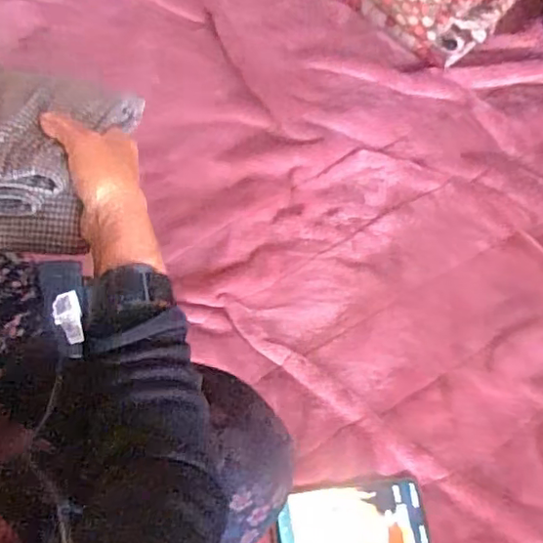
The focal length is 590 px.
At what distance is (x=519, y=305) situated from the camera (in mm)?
750

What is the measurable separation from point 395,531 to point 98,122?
51.2 centimetres

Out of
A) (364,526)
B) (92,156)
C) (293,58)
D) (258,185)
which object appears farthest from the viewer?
(293,58)

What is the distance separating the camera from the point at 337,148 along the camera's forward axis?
0.786m

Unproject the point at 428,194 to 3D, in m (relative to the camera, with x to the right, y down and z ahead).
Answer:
(0.196, -0.097, 0.792)

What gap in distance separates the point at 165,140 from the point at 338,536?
0.521 metres

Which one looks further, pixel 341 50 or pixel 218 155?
pixel 341 50

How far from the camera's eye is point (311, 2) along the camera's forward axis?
87.9 centimetres

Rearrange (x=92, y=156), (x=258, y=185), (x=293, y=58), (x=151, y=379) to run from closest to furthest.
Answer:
(x=151, y=379) < (x=92, y=156) < (x=258, y=185) < (x=293, y=58)

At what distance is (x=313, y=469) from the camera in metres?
0.650

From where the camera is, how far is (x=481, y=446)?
2.281 feet

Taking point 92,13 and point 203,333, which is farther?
point 92,13

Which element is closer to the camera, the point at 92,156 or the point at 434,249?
the point at 92,156

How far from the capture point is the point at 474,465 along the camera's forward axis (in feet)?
2.253

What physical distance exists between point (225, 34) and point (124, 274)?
1.831 ft

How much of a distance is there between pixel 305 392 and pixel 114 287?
34.2cm

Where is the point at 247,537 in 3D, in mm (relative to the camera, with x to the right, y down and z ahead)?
(-18, 194, 420)

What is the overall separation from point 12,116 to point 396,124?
526mm

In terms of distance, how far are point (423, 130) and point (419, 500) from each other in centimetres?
46.9

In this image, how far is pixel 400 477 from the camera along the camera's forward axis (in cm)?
66.0

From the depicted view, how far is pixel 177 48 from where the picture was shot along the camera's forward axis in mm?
821

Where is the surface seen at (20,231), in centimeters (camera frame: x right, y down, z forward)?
(-20.2, -3.2, 44.7)

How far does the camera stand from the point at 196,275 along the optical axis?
0.706 metres
